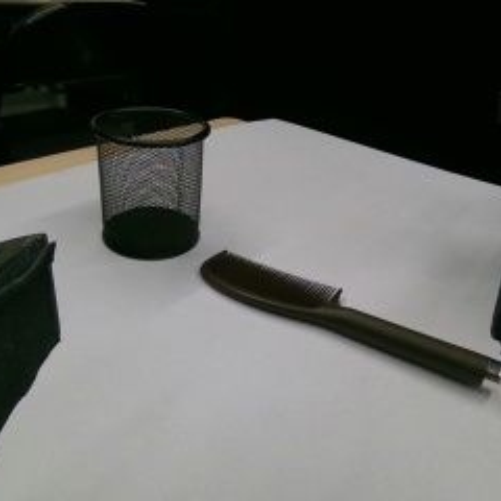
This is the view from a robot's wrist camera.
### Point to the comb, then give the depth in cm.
(337, 314), 30.7 cm

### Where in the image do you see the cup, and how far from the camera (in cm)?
(151, 182), 33.0 cm

